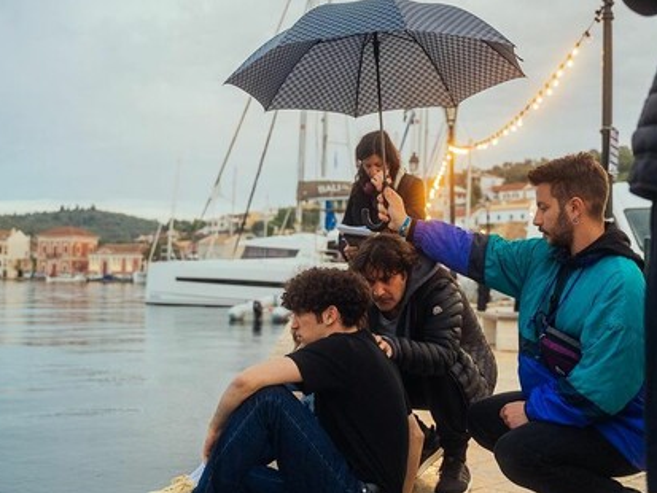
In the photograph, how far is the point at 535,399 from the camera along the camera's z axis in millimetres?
3355

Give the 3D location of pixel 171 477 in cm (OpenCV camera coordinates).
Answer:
(-98, 145, 594)

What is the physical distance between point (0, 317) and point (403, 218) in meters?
31.4

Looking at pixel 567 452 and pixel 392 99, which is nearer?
pixel 567 452

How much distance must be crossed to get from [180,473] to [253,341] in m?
16.8

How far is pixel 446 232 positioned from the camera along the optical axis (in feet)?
12.2

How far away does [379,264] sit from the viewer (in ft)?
13.6

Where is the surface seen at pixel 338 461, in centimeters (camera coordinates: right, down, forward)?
(4, 79, 344)

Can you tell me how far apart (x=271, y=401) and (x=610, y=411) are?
1171 millimetres

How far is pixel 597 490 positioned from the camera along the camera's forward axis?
3.28m

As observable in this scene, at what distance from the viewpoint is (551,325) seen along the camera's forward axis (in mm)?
3343

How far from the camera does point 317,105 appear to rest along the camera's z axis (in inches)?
235

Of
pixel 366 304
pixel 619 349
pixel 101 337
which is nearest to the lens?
pixel 619 349

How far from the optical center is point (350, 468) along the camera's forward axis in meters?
3.56

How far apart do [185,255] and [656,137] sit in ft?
202

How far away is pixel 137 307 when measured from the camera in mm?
48210

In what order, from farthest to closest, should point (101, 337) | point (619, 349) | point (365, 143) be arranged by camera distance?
point (101, 337), point (365, 143), point (619, 349)

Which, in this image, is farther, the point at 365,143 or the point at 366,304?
the point at 365,143

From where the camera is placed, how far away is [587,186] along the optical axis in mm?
3261

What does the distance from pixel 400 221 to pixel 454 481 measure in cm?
131

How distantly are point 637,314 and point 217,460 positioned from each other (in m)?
1.56

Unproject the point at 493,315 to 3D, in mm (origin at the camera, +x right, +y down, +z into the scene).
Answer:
(2361, 987, 13365)

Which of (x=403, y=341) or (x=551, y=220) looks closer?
(x=551, y=220)
